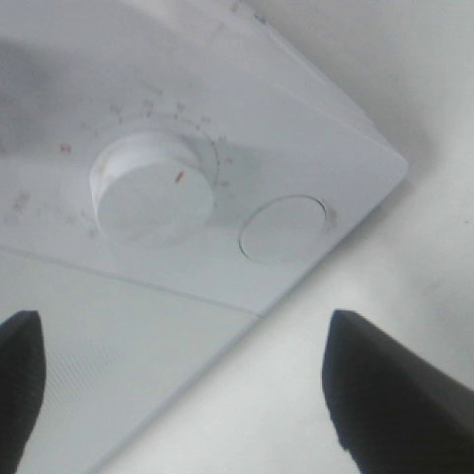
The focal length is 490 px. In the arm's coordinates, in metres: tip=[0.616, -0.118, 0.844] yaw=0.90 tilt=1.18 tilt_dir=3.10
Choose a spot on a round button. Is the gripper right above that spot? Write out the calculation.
Round button: at (284, 227)
Going straight down, the gripper lands at: (417, 386)
Gap right in the image ≈ -0.016 m
Gap up in the image ≈ 0.057 m
Image right, in the arm's axes = (cos(yaw), sin(yaw)) = (cos(0.90), sin(0.90)) = (0.622, 0.783)
Image up, in the arm's axes = (-sin(yaw), cos(yaw)) = (-0.783, 0.622)
Move = gap right × image right + gap up × image up = -0.016 × (0.622, 0.783) + 0.057 × (-0.783, 0.622) = (-0.055, 0.023) m
Target = tip + move = (0.616, -0.118) + (-0.055, 0.023) = (0.561, -0.095) m
Length of the move = √((-0.055)² + 0.023²) = 0.060 m
Lined up (within 0.02 m)? 0.060 ≥ 0.02, so no
